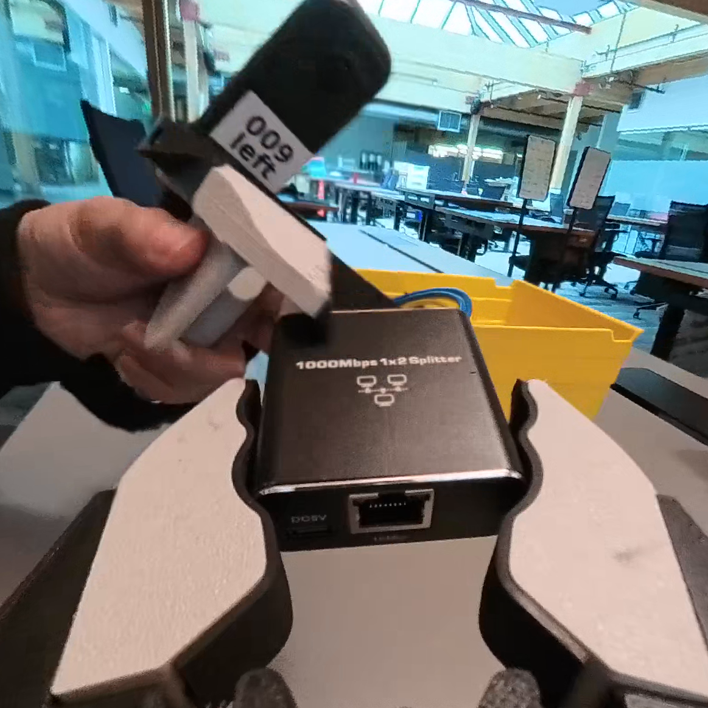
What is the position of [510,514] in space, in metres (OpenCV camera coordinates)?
(0.027, 0.028, 0.080)

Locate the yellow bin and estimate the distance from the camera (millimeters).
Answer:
(548,336), 384 millimeters

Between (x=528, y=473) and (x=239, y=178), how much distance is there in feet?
0.365

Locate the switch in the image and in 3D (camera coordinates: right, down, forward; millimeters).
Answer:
[381,419], at (6, 15, 105)

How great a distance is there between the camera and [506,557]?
0.234ft

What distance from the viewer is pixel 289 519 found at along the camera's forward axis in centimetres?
9.4

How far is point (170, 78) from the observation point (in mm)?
4852

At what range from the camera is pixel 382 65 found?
22.6cm

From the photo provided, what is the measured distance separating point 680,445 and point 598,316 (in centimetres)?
14.4

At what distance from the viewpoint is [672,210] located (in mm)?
4212

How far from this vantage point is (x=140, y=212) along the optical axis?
0.179 metres

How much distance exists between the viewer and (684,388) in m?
0.582

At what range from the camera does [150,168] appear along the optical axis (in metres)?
1.454

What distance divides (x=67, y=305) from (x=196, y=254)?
9.4 centimetres

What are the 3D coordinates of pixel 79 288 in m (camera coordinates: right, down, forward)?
(-0.108, -0.024, 0.210)

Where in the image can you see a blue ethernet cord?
(419, 302)
